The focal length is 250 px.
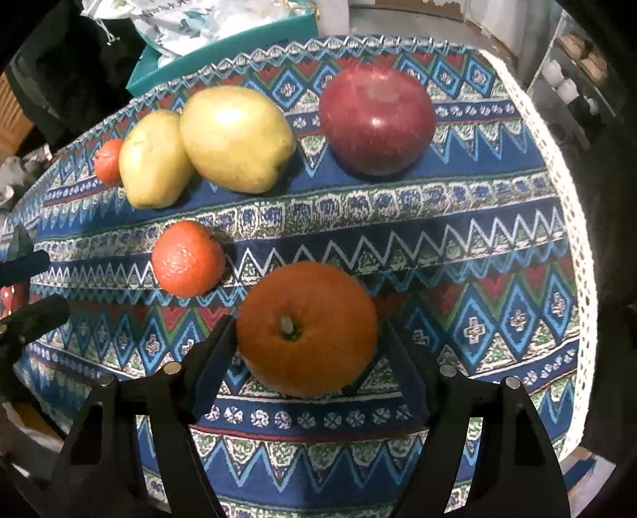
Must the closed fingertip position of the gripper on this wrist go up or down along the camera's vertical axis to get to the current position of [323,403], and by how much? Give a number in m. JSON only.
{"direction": "down", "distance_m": 0.046}

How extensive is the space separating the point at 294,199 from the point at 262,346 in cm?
10.2

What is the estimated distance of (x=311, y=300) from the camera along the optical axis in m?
0.088

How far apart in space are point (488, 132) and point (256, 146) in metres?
0.172

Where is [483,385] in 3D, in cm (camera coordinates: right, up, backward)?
(6.1, -4.4, -6.1)

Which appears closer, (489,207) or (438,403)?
(438,403)

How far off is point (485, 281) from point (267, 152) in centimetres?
14.7

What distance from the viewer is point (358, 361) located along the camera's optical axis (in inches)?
3.44

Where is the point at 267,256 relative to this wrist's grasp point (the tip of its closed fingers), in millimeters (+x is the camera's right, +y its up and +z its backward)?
(-26, 37, -23)

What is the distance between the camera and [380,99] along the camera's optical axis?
0.330 ft

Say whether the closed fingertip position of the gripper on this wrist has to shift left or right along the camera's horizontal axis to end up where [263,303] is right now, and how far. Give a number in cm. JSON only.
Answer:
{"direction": "left", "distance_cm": 1.8}

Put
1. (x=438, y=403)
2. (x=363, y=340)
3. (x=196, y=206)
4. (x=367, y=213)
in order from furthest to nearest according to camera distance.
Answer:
1. (x=196, y=206)
2. (x=367, y=213)
3. (x=363, y=340)
4. (x=438, y=403)

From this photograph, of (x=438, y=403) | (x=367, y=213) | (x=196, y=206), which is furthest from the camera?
(x=196, y=206)

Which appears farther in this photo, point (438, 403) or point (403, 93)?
point (403, 93)

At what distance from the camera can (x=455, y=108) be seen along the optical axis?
0.146m

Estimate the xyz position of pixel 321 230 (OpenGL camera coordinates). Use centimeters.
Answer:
(0.8, 1.7, -15.1)

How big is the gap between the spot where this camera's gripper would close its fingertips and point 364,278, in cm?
4.1

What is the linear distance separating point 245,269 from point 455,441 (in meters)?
0.142

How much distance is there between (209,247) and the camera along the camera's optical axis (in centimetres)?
12.8

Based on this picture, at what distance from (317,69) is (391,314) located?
205 millimetres

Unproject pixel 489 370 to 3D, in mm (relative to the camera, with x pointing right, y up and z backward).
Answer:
(108, -67, -105)

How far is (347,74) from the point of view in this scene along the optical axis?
107 millimetres

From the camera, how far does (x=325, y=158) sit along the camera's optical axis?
162mm

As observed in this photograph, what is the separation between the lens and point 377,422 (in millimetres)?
112

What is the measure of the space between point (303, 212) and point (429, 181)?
0.286ft

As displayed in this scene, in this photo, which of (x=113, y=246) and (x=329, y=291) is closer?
(x=329, y=291)

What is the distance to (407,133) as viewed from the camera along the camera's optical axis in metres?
0.102
